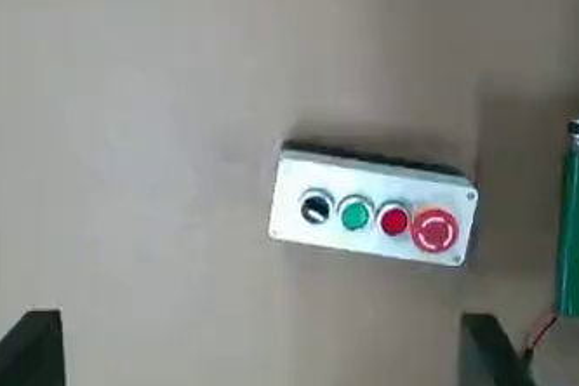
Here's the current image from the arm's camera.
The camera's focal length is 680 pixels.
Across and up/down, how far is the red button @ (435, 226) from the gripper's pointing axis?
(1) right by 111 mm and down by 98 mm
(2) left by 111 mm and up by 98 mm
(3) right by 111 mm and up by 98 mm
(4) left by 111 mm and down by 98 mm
1
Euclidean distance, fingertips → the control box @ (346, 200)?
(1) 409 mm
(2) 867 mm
1
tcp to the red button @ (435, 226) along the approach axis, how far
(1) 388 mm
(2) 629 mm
1
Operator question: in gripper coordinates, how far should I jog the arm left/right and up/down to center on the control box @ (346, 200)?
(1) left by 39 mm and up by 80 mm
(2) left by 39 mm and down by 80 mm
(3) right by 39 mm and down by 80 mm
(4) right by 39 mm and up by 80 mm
3
